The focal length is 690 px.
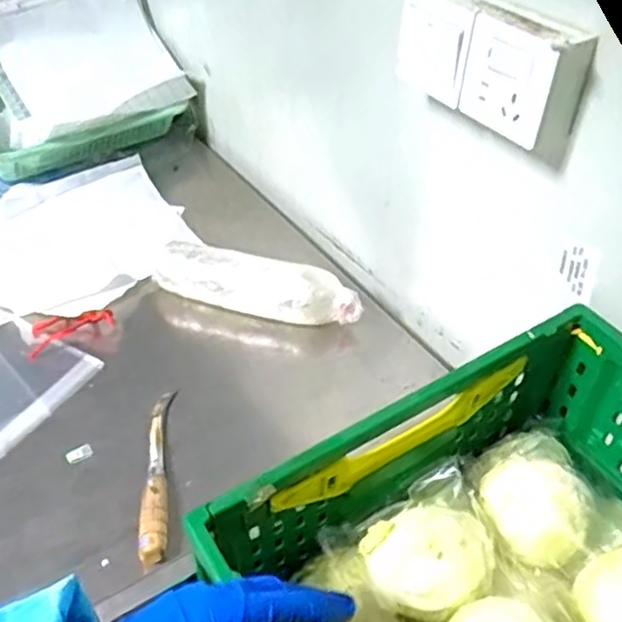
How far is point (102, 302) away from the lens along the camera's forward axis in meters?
0.869

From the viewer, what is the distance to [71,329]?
32.69 inches

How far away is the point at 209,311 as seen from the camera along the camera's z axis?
2.850 feet

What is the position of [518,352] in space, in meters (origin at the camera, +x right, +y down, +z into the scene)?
(0.180, 0.035, 0.605)

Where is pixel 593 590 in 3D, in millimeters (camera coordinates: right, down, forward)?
(214, 211, 537)

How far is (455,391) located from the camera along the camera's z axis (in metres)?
0.577

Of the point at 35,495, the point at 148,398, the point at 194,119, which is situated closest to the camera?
the point at 35,495

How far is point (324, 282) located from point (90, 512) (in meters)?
0.356

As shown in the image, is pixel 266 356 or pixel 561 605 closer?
pixel 561 605

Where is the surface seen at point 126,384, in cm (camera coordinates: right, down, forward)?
(-21.1, 8.3, 78.2)

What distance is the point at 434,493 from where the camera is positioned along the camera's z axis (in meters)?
0.570

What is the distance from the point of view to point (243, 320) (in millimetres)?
863

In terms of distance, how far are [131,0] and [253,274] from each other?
62.2 centimetres

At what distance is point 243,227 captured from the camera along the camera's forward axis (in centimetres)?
102.9

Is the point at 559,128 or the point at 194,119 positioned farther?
the point at 194,119

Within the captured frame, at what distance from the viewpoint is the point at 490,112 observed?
1.948 feet

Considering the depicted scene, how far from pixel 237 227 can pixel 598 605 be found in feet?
2.260

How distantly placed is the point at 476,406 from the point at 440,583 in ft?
0.548

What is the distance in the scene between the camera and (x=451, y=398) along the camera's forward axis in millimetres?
585

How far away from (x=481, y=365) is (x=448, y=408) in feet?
0.156

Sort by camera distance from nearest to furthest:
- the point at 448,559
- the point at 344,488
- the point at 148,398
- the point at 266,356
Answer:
the point at 448,559 → the point at 344,488 → the point at 148,398 → the point at 266,356

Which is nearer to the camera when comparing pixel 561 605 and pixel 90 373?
pixel 561 605

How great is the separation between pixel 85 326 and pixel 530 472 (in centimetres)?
53.6
